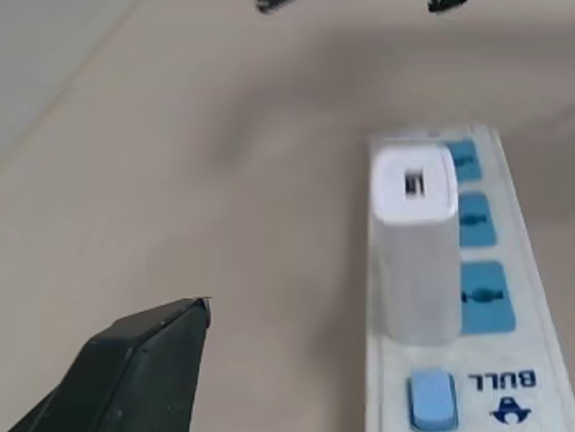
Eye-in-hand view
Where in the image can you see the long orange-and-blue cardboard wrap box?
This photo doesn't show any long orange-and-blue cardboard wrap box.

Any strip in view?
Yes.

